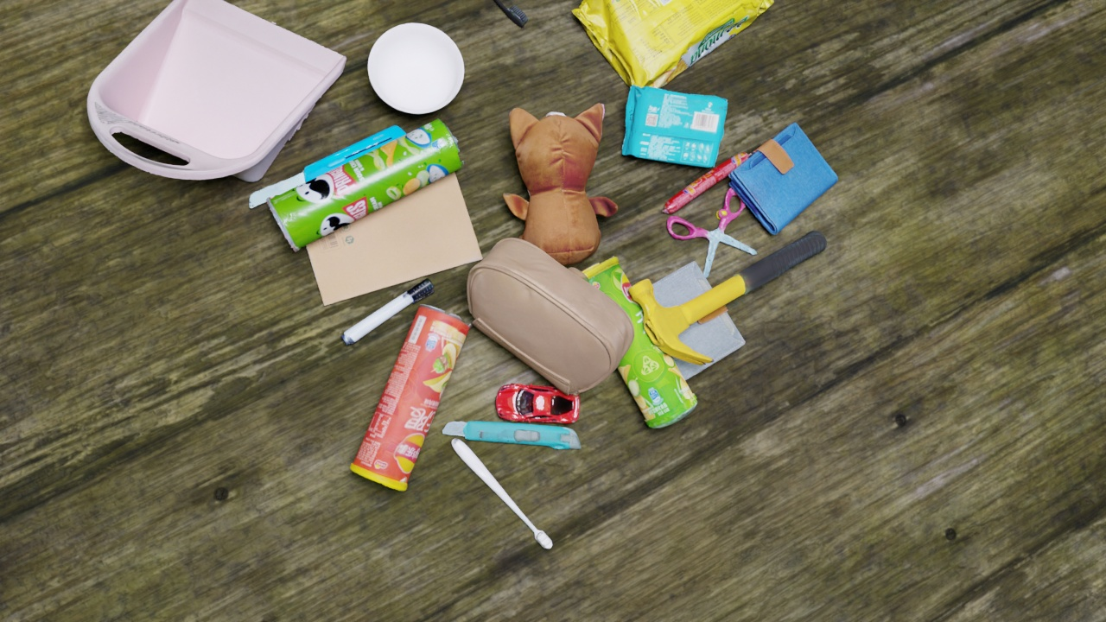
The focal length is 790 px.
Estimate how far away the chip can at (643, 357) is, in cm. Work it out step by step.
Opposite edges: (594, 265), (677, 422)
Actual size across the view ≈ 22.4 cm
Size in pixels = √((677 − 594)² + (422 − 265)²) = 178 px
Distance = focal length × actual size / size in pixels = 790 × 22.4 / 178 = 99.4 cm
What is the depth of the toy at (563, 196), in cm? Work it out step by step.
Opposite edges: (561, 112), (561, 264)
Actual size across the view ≈ 19.0 cm
Size in pixels = 264 − 112 = 152 px
Distance = focal length × actual size / size in pixels = 790 × 19.0 / 152 = 98.8 cm
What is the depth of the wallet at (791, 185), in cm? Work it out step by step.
Opposite edges: (747, 207), (818, 150)
Actual size across the view ≈ 12.4 cm
Size in pixels = √((818 − 747)² + (207 − 150)²) = 91 px
Distance = focal length × actual size / size in pixels = 790 × 12.4 / 91 = 107.6 cm
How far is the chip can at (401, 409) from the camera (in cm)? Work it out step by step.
Opposite edges: (443, 310), (374, 482)
Actual size across the view ≈ 22.2 cm
Size in pixels = √((443 − 374)² + (482 − 310)²) = 185 px
Distance = focal length × actual size / size in pixels = 790 × 22.2 / 185 = 94.8 cm
